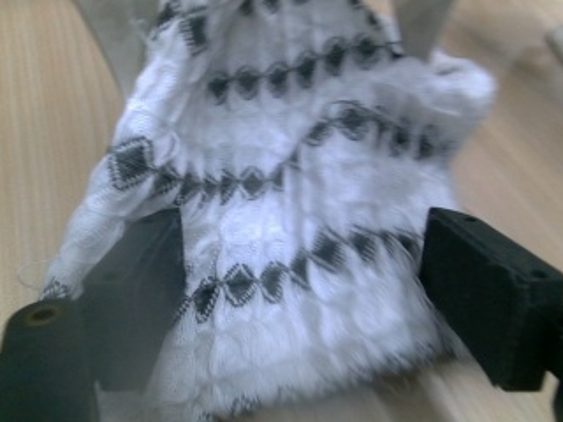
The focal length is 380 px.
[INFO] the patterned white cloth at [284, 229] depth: 10 cm
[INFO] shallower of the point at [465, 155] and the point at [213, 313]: the point at [213, 313]
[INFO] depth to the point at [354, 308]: 9 cm
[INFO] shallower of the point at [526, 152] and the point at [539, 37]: the point at [526, 152]
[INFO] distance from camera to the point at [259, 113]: 11 cm
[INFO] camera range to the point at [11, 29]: 18 cm
